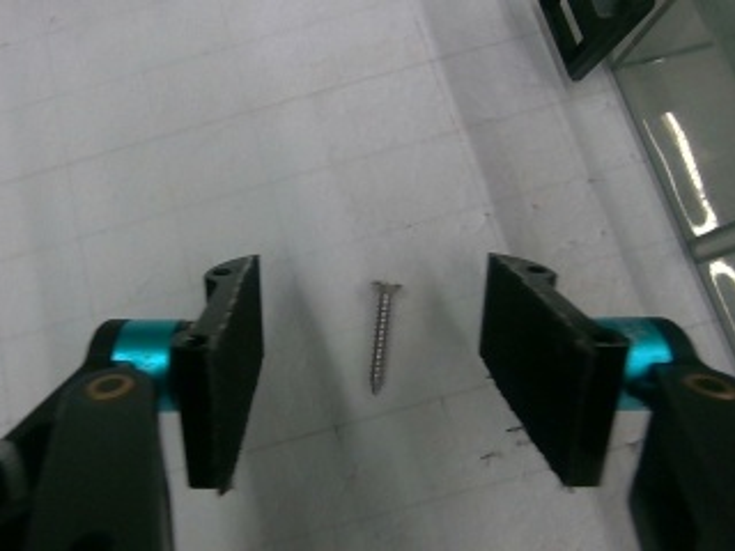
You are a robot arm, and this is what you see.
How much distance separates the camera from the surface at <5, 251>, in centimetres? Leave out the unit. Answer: 11.5
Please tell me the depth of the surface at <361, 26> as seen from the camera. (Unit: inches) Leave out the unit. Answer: 5.1
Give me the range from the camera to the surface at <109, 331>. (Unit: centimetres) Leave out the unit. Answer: 7.5
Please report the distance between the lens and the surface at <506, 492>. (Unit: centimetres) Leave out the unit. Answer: 10.7
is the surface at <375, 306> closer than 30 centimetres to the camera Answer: yes
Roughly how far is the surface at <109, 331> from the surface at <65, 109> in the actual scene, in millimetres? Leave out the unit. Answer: 81
